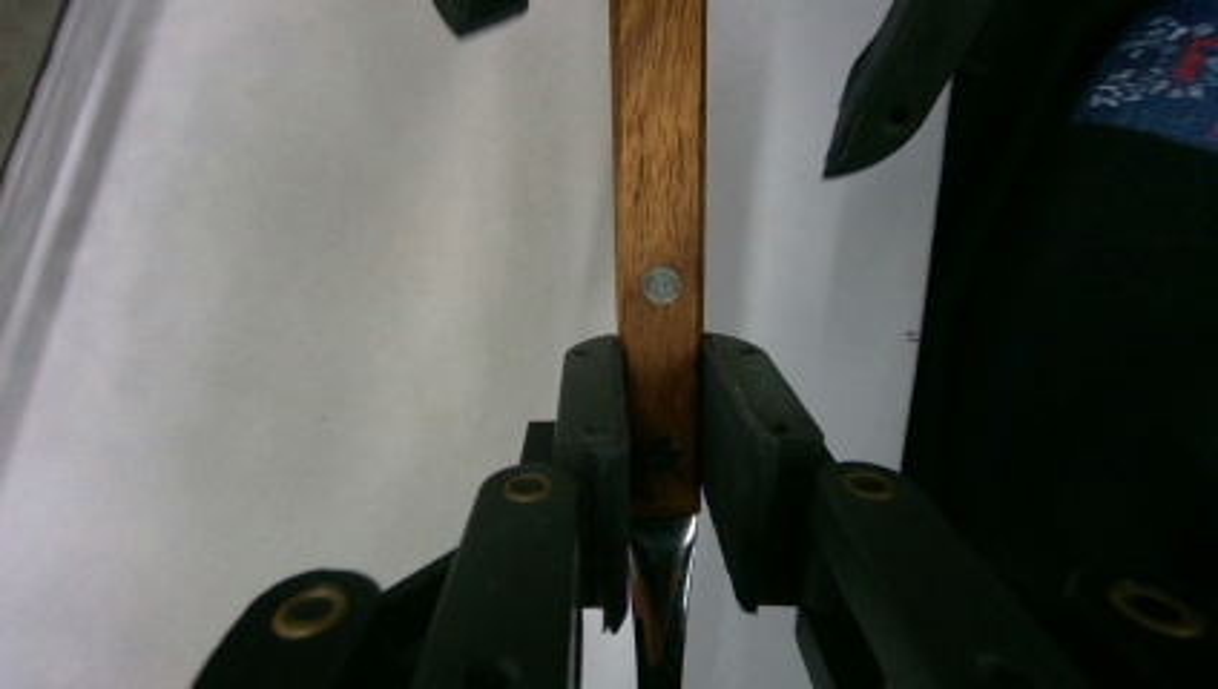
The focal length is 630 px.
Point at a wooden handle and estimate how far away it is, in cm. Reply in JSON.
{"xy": [670, 391], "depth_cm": 8.7}
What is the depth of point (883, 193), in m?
0.162
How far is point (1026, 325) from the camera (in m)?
0.195
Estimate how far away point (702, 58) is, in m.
0.087
